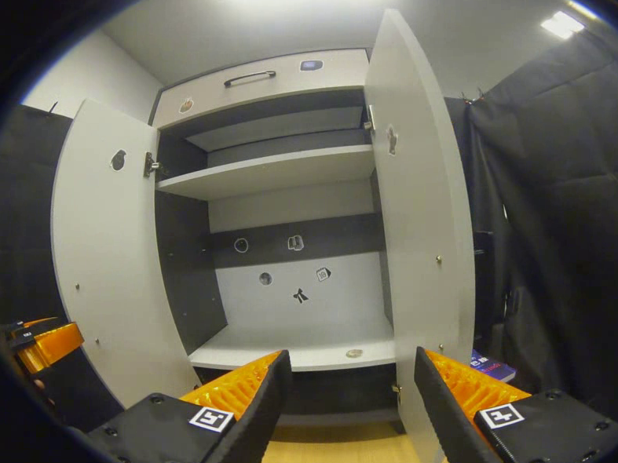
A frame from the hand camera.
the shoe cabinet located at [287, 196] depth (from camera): 68.3 cm
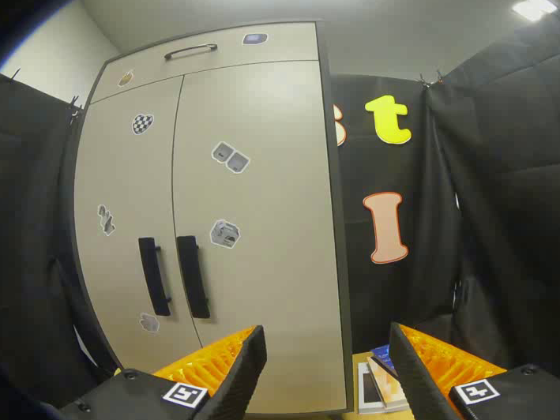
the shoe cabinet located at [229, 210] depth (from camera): 38.4 cm
